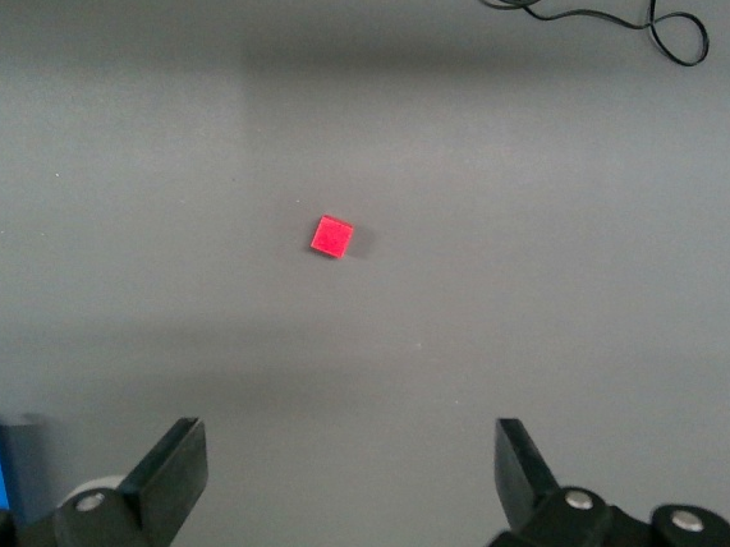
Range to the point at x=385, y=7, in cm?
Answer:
53.3 cm
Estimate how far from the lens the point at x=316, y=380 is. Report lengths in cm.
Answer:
59.8 cm
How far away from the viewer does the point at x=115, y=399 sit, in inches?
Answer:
23.5 in
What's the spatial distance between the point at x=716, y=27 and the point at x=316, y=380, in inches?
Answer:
24.1 in
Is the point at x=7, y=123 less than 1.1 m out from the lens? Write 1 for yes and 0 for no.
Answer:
1
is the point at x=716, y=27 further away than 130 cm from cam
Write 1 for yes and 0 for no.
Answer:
0
